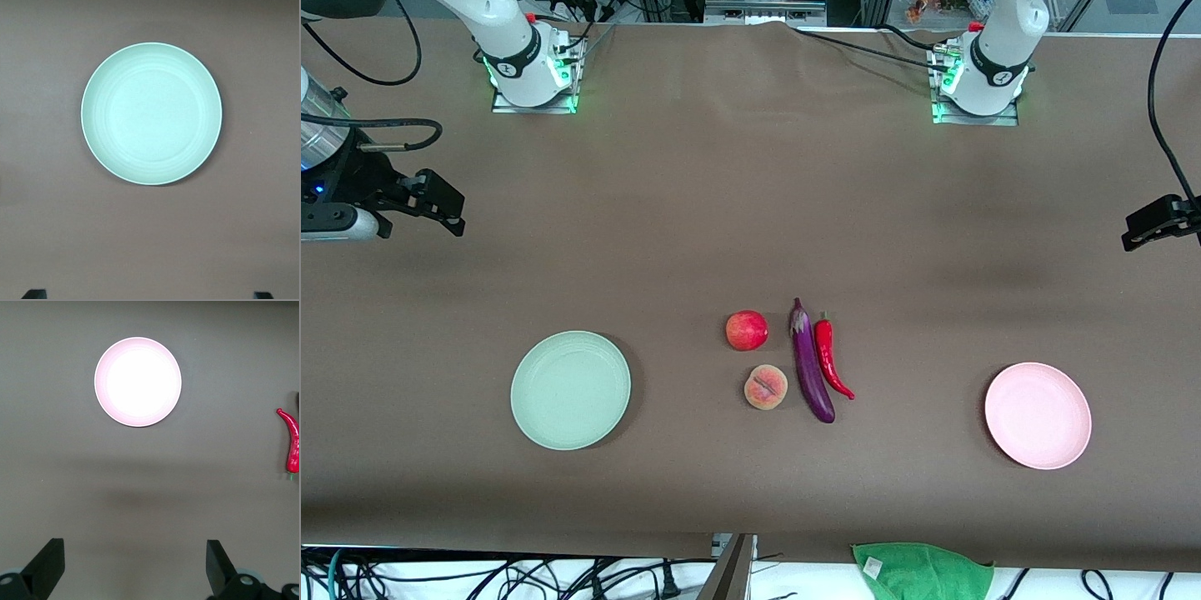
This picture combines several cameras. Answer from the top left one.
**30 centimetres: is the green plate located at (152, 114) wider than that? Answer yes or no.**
no

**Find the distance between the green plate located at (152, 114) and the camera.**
~57.8 centimetres

